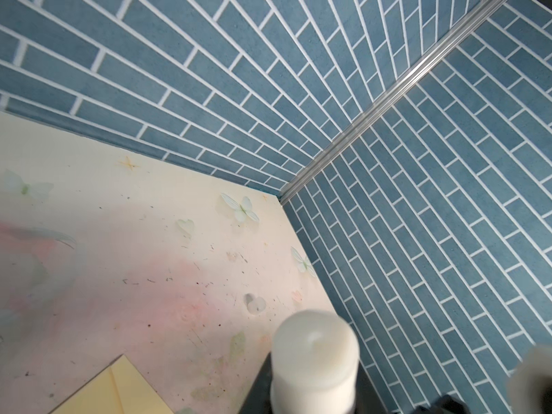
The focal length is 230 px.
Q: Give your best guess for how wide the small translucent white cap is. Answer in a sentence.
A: Width-wise, the small translucent white cap comes in at 1 inch.
